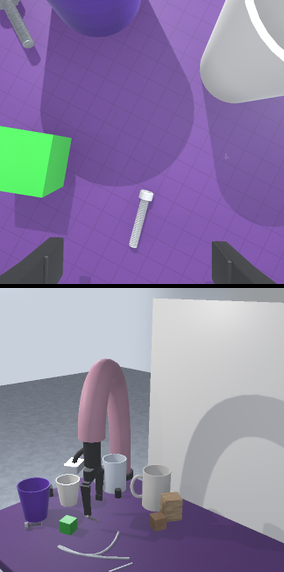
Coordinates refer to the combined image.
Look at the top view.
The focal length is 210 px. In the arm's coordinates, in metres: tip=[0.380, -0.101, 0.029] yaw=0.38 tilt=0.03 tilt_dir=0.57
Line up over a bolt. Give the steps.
Bolt: pixel (140, 216)
Where the gripper would land: (135, 228)
Gap right in the image ~ 0.003 m
Gap up in the image ~ 0.008 m
Image right, in the arm's axes = (cos(yaw), sin(yaw)) = (cos(0.38), sin(0.38)) = (0.929, 0.371)
Image up, in the arm's axes = (-sin(yaw), cos(yaw)) = (-0.371, 0.929)
Move = gap right * image right + gap up * image up = 0.003 * (0.929, 0.371) + 0.008 * (-0.371, 0.929) = (0.000, 0.009) m
Goal = tip + move = (0.380, -0.101) + (0.000, 0.009) = (0.380, -0.092) m
Length of the move = sqrt(0.000**2 + 0.009**2) = 0.009 m
Lined up already (within 0.02 m)? 0.009 < 0.02, so yes
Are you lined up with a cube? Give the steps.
Cube: pixel (24, 161)
Where the gripper would land: (135, 228)
Gap right in the image ~ -0.061 m
Gap up in the image ~ 0.046 m
Image right, in the arm's axes = (cos(yaw), sin(yaw)) = (cos(0.38), sin(0.38)) = (0.929, 0.371)
Image up, in the arm's axes = (-sin(yaw), cos(yaw)) = (-0.371, 0.929)
Move = gap right * image right + gap up * image up = -0.061 * (0.929, 0.371) + 0.046 * (-0.371, 0.929) = (-0.074, 0.020) m
Goal = tip + move = (0.380, -0.101) + (-0.074, 0.020) = (0.306, -0.081) m
Length of the move = sqrt((-0.074)**2 + 0.020**2) = 0.077 m
Lined up (within 0.02 m)? 0.077 >= 0.02, so no
